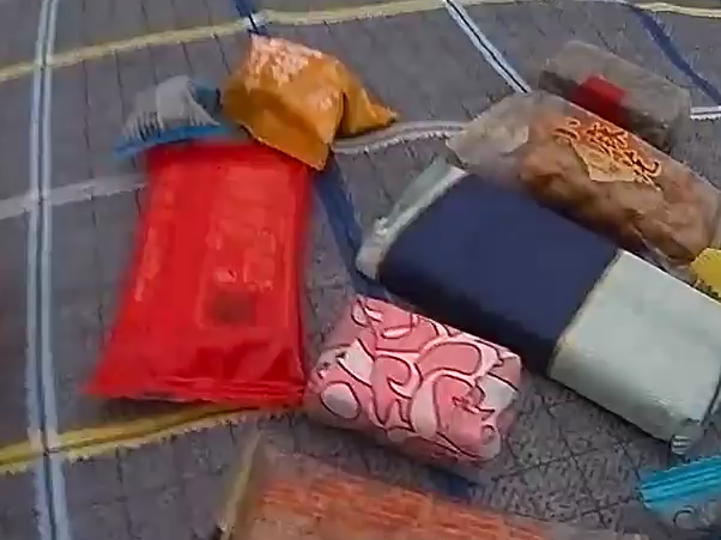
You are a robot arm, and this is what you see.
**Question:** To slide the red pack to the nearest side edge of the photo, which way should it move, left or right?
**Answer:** Left.

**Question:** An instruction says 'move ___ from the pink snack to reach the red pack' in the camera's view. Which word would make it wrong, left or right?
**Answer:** Right.

